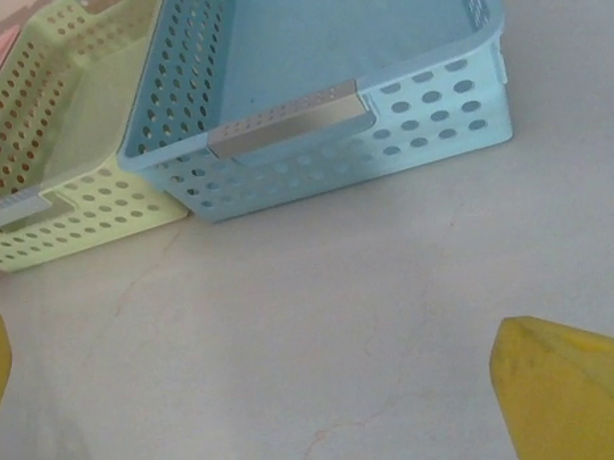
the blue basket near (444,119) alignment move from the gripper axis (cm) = right: 9.5 / down: 2.6
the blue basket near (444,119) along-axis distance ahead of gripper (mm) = 164
